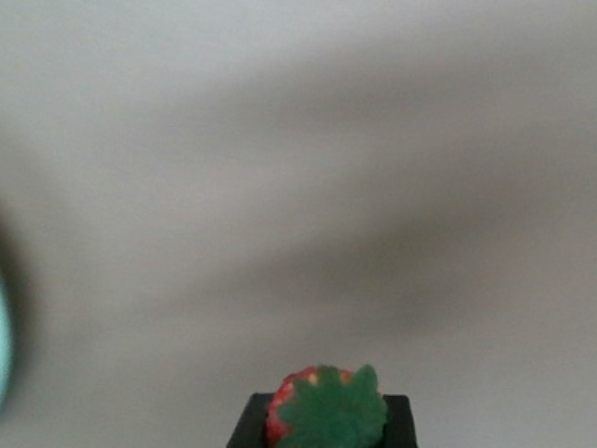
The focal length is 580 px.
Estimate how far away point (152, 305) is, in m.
0.283
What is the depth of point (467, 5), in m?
0.246
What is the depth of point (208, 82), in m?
0.251
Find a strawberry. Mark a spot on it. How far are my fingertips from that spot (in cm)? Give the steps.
Where the fingertips would meet: at (328, 428), depth ≈ 16.4 cm
Strawberry: at (327, 411), depth ≈ 13.7 cm
Forward = object depth - fingertip depth = 13.7 - 16.4 = -2.7 cm
Right of the fingertips ≈ 0.2 cm
Down from the fingertips ≈ -1.4 cm
Total distance = √(forward² + right² + down²) = √((-2.7)² + 0.2² + (-1.4)²) = 3.0 cm
